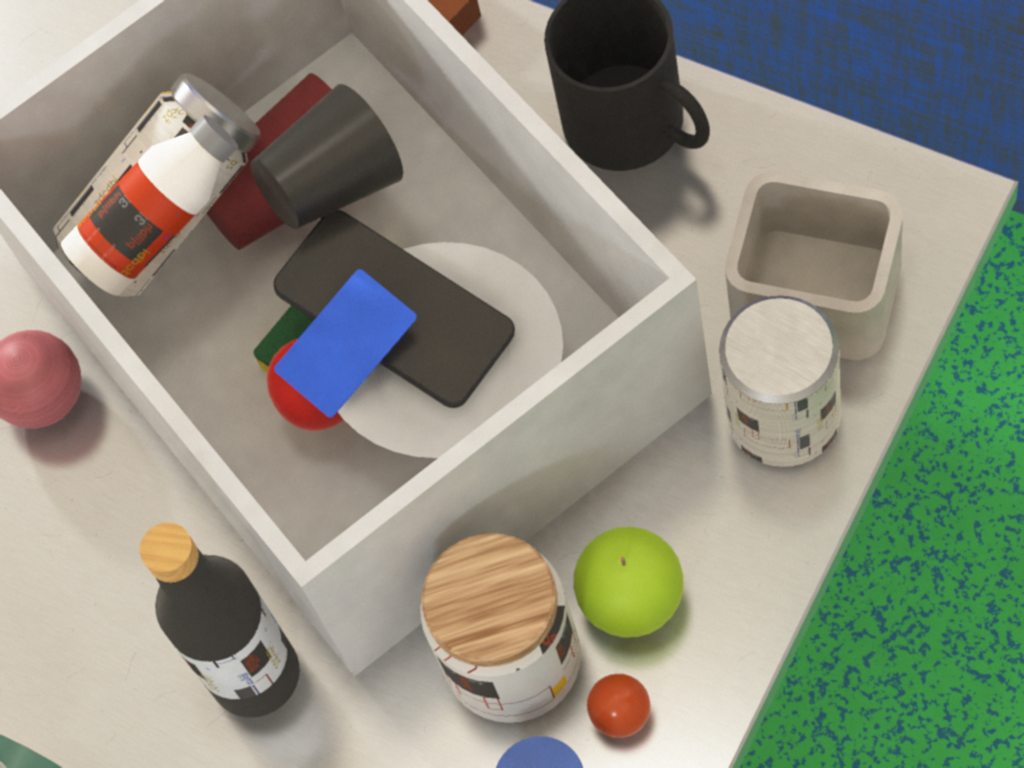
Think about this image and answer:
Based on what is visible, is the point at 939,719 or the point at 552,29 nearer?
the point at 552,29

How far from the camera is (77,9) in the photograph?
1.886 metres

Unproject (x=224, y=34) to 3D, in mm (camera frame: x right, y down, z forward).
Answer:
(-196, -238, 1744)

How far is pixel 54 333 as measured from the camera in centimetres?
177.6

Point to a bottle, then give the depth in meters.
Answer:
[219, 624], 1.506 meters

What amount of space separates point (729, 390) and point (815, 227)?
0.174 meters

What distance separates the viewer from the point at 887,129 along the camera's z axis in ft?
7.975

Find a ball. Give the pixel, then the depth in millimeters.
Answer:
[37,379], 1694 millimeters

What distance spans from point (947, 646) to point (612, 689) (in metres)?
0.779

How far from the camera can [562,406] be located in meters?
1.548

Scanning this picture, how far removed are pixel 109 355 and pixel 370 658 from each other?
255 millimetres

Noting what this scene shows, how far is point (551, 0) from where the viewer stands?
2529 mm

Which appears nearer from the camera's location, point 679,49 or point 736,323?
point 736,323

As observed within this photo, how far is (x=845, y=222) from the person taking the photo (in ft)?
5.565

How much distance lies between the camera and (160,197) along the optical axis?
1.613 meters

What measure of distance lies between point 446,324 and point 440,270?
0.046 metres

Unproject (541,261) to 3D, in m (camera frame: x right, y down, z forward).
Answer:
(0.020, -0.084, 1.747)

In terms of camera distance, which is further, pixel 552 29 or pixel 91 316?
pixel 552 29

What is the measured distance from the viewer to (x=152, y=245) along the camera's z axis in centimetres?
162.8
